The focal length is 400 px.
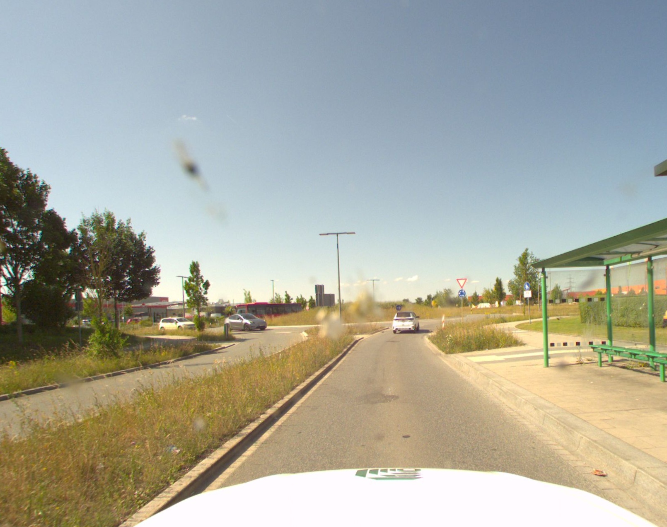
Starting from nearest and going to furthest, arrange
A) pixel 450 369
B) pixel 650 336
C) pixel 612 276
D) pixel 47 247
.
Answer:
pixel 612 276 → pixel 450 369 → pixel 650 336 → pixel 47 247

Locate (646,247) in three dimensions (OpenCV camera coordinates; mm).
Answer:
(6231, -349, 7330)

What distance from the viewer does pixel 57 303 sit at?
27613 millimetres

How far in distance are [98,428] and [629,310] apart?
2119cm

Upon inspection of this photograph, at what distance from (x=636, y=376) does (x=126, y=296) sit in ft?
97.6

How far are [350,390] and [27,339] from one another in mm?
21704

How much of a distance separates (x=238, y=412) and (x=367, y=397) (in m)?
2.67

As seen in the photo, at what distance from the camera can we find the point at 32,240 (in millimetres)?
20586

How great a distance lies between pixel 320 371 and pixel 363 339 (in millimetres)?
12988

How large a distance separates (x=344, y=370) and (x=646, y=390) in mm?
7273

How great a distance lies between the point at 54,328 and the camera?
91.9 ft

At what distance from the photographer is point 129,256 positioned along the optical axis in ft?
90.6

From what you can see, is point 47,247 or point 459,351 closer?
point 459,351

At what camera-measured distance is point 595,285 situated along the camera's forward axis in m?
8.62

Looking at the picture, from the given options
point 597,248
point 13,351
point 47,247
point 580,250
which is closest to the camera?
point 597,248

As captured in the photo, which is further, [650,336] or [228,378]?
[650,336]

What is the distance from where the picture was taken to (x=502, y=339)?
13839mm

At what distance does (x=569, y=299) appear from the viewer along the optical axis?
343 inches

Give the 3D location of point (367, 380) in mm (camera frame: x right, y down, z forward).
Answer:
(876, 2799, 9444)

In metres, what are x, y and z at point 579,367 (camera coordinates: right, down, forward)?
(5.41, 2.22, 7.96)

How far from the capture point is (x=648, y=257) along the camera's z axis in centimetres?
715

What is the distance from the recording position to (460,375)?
9.40 meters
